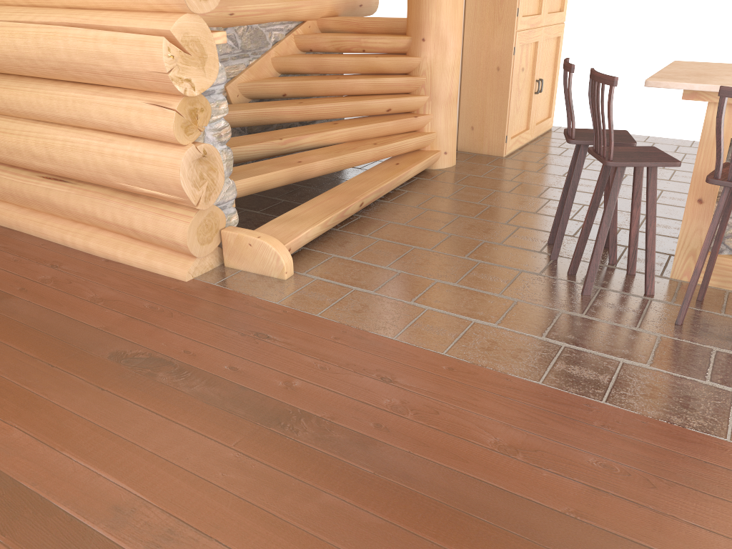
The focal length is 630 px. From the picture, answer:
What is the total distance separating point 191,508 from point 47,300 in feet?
7.10

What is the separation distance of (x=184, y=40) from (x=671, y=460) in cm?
329

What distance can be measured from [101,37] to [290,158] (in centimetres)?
187

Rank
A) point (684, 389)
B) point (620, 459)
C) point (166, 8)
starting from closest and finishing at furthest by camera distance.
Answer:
point (620, 459) → point (684, 389) → point (166, 8)

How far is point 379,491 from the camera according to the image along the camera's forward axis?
2.44 m

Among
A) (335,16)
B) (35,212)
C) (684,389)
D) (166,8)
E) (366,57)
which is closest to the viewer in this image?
(684,389)

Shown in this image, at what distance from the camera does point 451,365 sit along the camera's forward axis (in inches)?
128

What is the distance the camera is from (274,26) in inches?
246

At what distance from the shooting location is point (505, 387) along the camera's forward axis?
307 centimetres

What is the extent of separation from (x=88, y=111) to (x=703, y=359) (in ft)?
13.0

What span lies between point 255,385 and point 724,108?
266cm

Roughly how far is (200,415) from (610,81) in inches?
107

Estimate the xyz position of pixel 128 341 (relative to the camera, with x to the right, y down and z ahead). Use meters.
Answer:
(-1.30, 0.37, 3.47)

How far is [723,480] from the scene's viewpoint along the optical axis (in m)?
2.49

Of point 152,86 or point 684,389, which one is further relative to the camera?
point 152,86

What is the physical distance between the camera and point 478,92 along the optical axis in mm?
7007

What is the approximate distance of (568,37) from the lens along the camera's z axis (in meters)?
10.3

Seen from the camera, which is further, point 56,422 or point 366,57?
point 366,57

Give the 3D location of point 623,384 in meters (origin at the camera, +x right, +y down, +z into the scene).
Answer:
(1.26, 0.53, 3.09)

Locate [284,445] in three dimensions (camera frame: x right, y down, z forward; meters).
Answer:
(-0.35, 0.73, 2.69)

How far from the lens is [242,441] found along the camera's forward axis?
2712mm

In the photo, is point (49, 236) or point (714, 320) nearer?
point (714, 320)

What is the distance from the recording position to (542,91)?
311 inches
